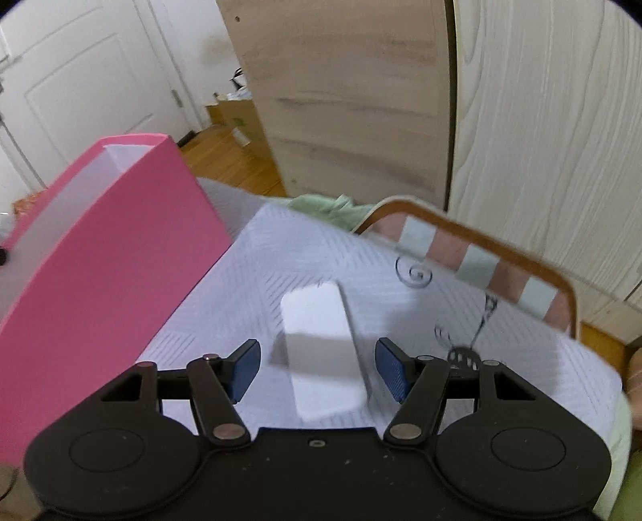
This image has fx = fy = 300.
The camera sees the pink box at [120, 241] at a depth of 162 mm.
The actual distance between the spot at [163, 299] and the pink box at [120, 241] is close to 61 mm.
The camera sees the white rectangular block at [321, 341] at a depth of 179 mm.
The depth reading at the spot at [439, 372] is 83 mm.
